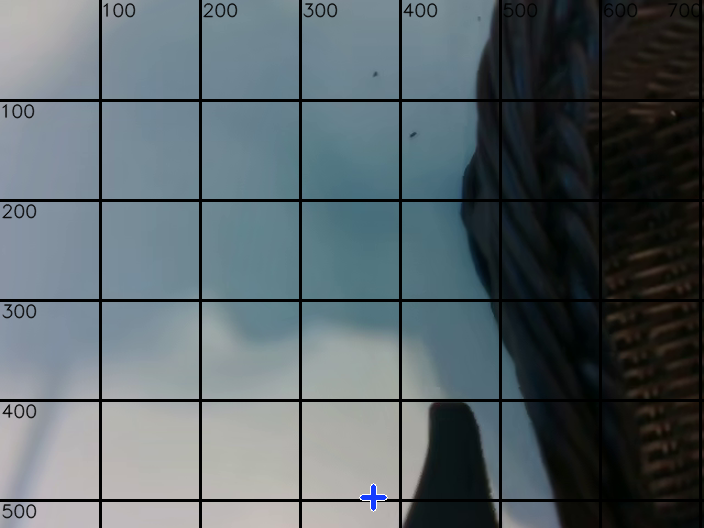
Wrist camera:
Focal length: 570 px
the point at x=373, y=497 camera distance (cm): 16.6
